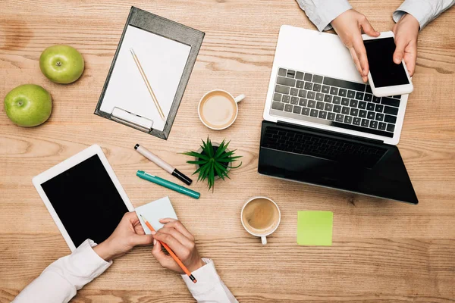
Question: what is distance of the silver laptop located at (x=331, y=121) to the camera
(1) 116.8 cm
(2) 441.6 cm
(3) 227.1 cm
Answer: 1

Question: how far away is the clipboard from the camera in this shot
(1) 207.7 cm
(2) 359.6 cm
(3) 120.0 cm
Answer: 3

Question: please estimate depth for the laptop keyboard located at (x=333, y=103)
(1) 185.0 cm
(2) 117.0 cm
(3) 462.5 cm
(4) 292.5 cm
Answer: 2

Question: At what distance from the camera does the white tablet appear?
(1) 467.7 cm
(2) 60.0 cm
(3) 118.9 cm
(4) 235.8 cm
Answer: 3

Question: Tell me if the spot at (x=431, y=15) is beyond 200 cm from the camera.
(1) Yes
(2) No
Answer: 2

Question: Along the viewing direction, how far away is the pencil on paper located at (x=147, y=84)?
(1) 119.8 cm
(2) 181.2 cm
Answer: 1

